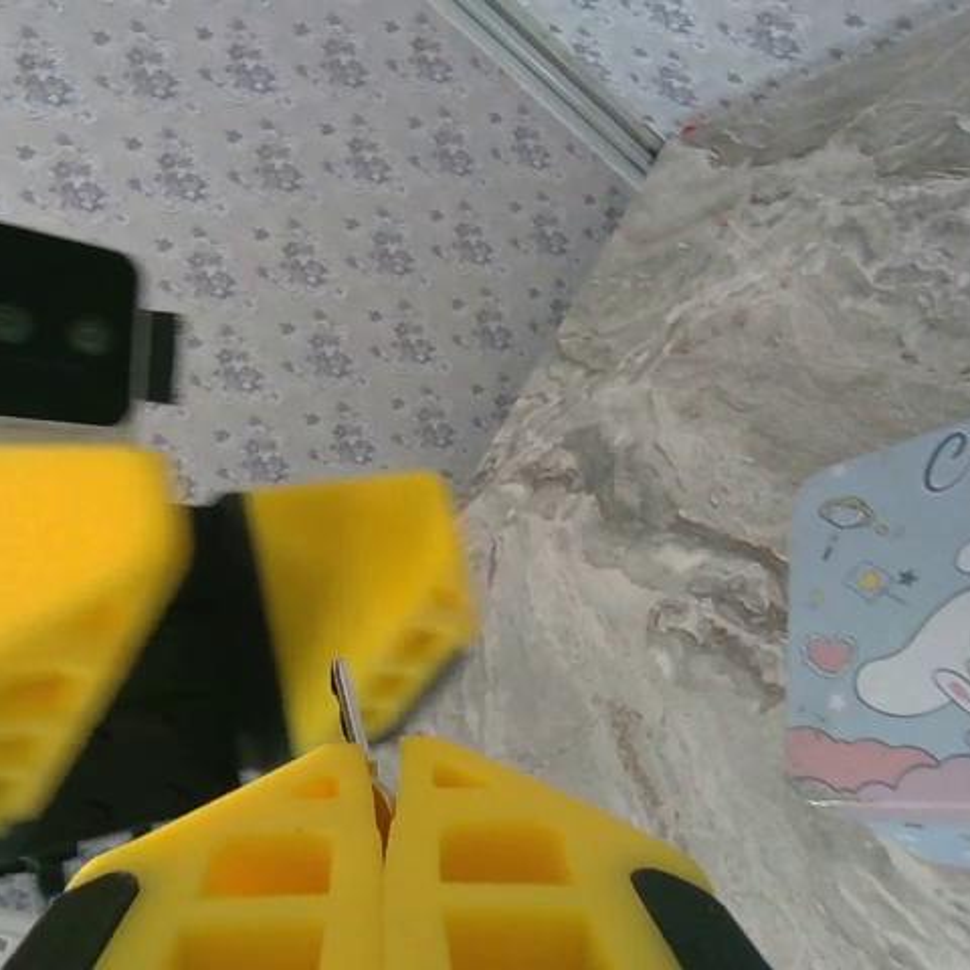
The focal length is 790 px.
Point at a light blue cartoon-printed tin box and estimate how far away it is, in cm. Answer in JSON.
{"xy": [904, 546], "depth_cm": 26.0}
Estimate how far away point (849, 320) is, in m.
0.44
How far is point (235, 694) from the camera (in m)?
0.17
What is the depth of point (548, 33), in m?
0.75
